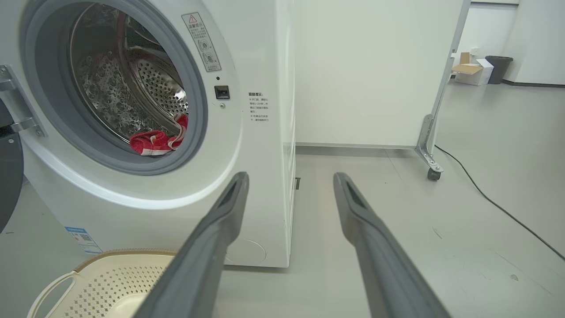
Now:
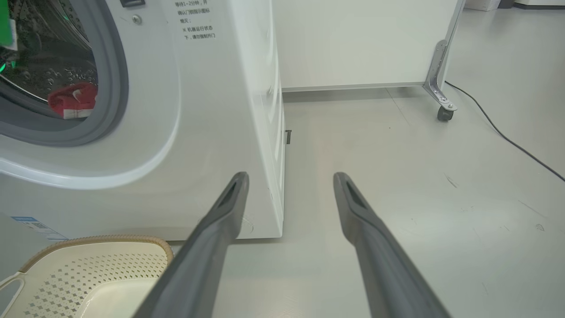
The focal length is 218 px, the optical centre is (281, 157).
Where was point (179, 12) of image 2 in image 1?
[250, 107]
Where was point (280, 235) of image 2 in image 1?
[286, 265]
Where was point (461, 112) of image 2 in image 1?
[449, 174]
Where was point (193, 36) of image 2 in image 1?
[255, 119]
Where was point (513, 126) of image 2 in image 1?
[495, 189]
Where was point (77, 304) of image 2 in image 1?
[106, 310]
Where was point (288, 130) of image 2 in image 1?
[297, 178]
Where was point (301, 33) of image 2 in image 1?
[313, 101]
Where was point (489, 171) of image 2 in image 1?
[471, 227]
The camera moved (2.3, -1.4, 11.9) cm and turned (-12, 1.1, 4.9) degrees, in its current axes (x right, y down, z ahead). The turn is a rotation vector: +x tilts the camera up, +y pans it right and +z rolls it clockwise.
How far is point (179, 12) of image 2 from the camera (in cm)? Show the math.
Match in image 1: (250, 107)
Lens distortion: small
Corrected for the turn = (250, 107) rotated by (12, -1.1, -4.9) degrees = (237, 59)
Shift in x = 237 - 179 = 58 px
Pixels from centre = 237 - 281 = -44 px
Depth = (focal length * move right - pixels from centre * move ahead) / shift = (218 * 2.3 - (-44) * 11.9) / 58 = (501.4 - (-523.6)) / 58 = 1025 / 58 = 17.7 cm
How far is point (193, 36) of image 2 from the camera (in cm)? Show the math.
Match in image 1: (255, 119)
Lens distortion: small
Corrected for the turn = (255, 119) rotated by (12, -1.1, -4.9) degrees = (244, 72)
Shift in x = 244 - 193 = 51 px
Pixels from centre = 244 - 281 = -37 px
Depth = (focal length * move right - pixels from centre * move ahead) / shift = (218 * 2.3 - (-37) * 11.9) / 51 = (501.4 - (-440.3)) / 51 = 941.7 / 51 = 18.5 cm
